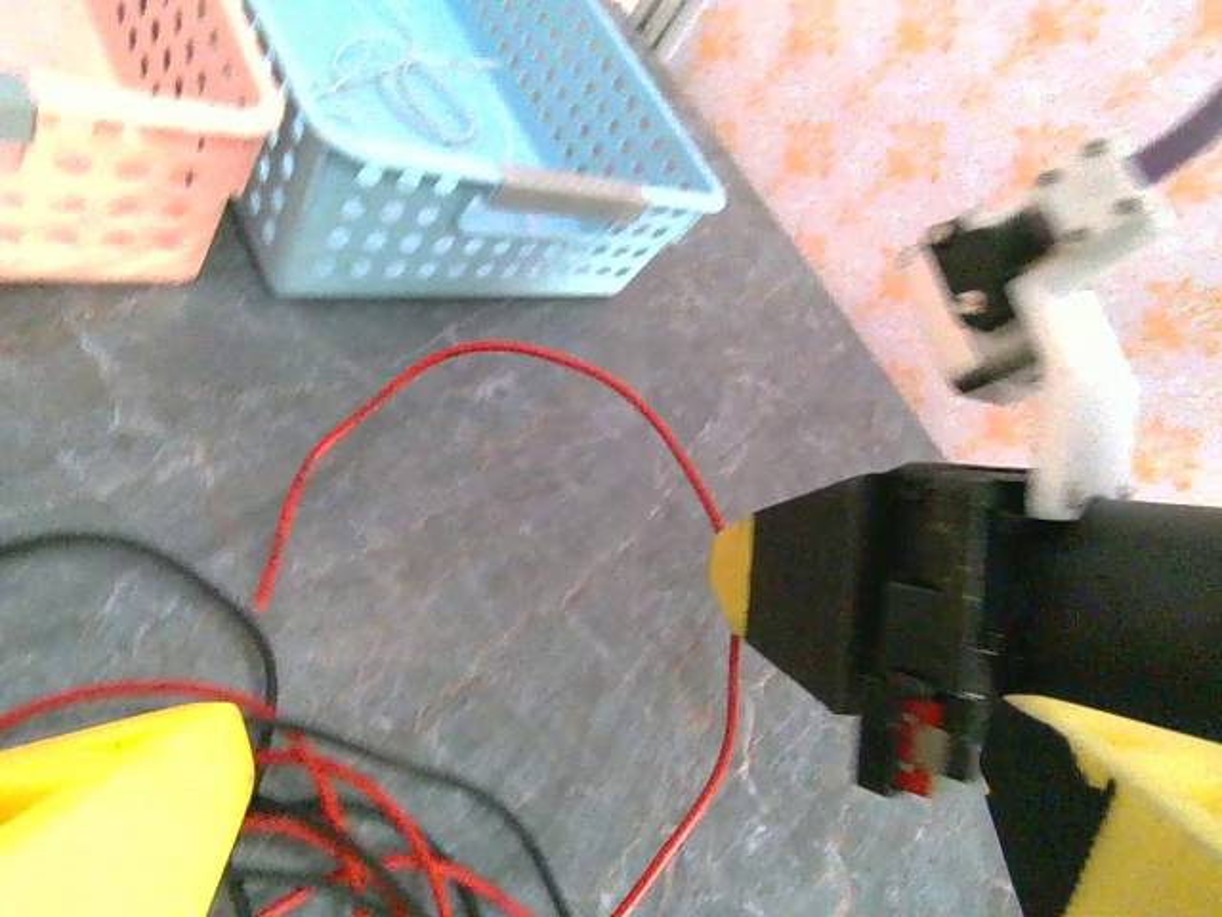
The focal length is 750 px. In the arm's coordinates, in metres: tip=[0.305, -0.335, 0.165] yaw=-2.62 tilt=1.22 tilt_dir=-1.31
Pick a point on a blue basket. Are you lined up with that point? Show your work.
Blue basket: pixel (558, 180)
Where the gripper would land if it went straight down: (288, 899)
Error right in the image: about 0.017 m
Error up in the image: about 0.231 m
Image right, in the arm's axes = (cos(yaw), sin(yaw)) = (cos(-2.62), sin(-2.62)) = (-0.867, -0.498)
Image up, in the arm's axes = (-sin(yaw), cos(yaw)) = (0.498, -0.867)
Move = error right * image right + error up * image up = 0.017 * (-0.867, -0.498) + 0.231 * (0.498, -0.867) = (0.100, -0.209) m
Target = tip + move = (0.305, -0.335) + (0.100, -0.209) = (0.405, -0.544) m
Distance to move = sqrt(0.100^2 + (-0.209)^2) = 0.232 m
Lined up (within 0.02 m)? 0.232 >= 0.02, so no
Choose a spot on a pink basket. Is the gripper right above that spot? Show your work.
Pink basket: pixel (188, 75)
Where the gripper would land if it went straight down: (288, 899)
Error right in the image: about -0.110 m
Error up in the image: about 0.236 m
Image right, in the arm's axes = (cos(yaw), sin(yaw)) = (cos(-2.62), sin(-2.62)) = (-0.867, -0.498)
Image up, in the arm's axes = (-sin(yaw), cos(yaw)) = (0.498, -0.867)
Move = error right * image right + error up * image up = -0.110 * (-0.867, -0.498) + 0.236 * (0.498, -0.867) = (0.213, -0.150) m
Target = tip + move = (0.305, -0.335) + (0.213, -0.150) = (0.518, -0.485) m
Distance to move = sqrt(0.213^2 + (-0.150)^2) = 0.261 m
Lined up (within 0.02 m)? 0.261 >= 0.02, so no
